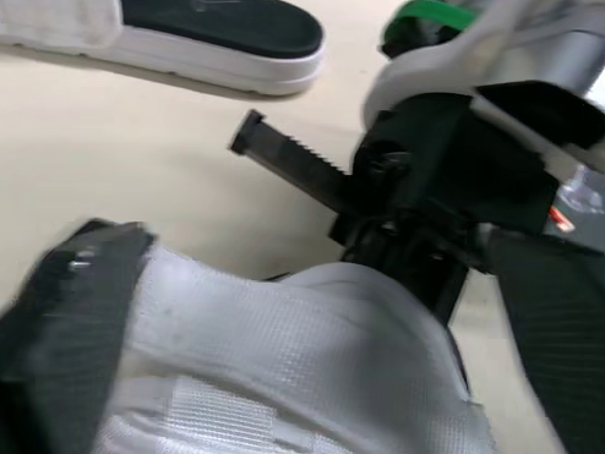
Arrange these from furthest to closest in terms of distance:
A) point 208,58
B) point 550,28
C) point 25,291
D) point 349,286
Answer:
point 208,58, point 349,286, point 550,28, point 25,291

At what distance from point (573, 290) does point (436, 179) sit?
0.175 feet

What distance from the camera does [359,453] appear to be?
0.321ft

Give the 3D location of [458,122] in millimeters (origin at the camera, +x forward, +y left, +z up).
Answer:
(127, -41, 27)

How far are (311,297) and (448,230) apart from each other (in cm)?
3.9

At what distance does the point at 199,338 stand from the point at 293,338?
0.020 metres

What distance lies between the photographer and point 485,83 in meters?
0.108

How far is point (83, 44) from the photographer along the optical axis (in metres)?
0.242

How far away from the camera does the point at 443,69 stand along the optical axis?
0.129 metres

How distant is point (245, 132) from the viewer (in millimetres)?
146

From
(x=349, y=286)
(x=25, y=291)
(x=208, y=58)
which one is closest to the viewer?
(x=25, y=291)

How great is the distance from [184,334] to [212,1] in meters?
0.240

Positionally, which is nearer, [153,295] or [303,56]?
[153,295]

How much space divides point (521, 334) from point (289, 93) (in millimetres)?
218

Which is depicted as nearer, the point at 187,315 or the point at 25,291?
the point at 25,291

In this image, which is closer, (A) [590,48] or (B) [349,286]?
(A) [590,48]

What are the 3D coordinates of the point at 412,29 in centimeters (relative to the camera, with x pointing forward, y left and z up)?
(16.3, -3.7, 6.8)

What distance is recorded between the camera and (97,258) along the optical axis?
0.240 feet

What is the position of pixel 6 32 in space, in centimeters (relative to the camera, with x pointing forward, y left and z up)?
(23.2, 15.3, 10.1)

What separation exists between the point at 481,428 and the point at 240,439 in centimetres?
5.2

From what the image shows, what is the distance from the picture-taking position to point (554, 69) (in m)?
0.086

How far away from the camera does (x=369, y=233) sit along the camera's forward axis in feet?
0.501

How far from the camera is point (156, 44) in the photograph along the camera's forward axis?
0.818ft
